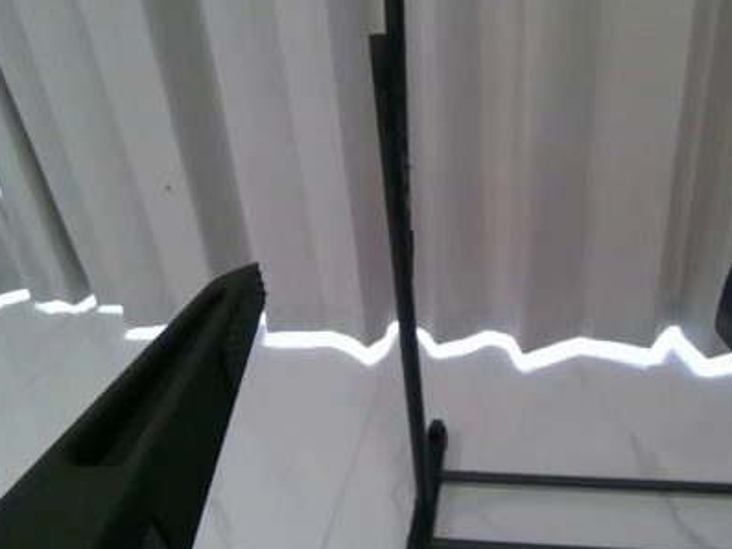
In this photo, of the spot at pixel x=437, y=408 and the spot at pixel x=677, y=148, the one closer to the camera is the spot at pixel x=677, y=148.
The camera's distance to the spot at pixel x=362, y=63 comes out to 108.5 centimetres.
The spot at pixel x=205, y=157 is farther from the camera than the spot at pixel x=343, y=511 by 25.0 centimetres.
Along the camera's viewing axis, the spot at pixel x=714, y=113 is 97.7 centimetres out.
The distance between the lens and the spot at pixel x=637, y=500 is 92.4 centimetres.
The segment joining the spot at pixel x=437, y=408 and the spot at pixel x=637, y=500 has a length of 40.4 centimetres.
